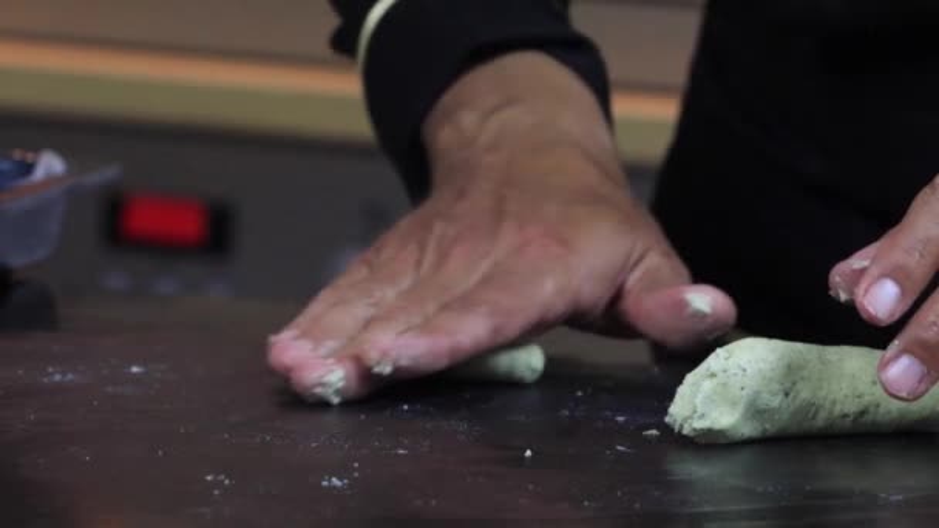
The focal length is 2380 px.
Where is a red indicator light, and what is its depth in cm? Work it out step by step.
Position in the image: (164, 221)
Opposite edges: (119, 216), (209, 226)
Apparent size = √((209 - 119)² + (226 - 216)²) = 91 px
Actual size ≈ 5.5 cm
Distance from the camera = focal length × actual size / apparent size = 2380 × 5.5 / 91 = 143.8 cm
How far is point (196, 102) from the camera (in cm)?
142.1
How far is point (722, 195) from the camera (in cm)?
112.0
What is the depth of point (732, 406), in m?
0.822
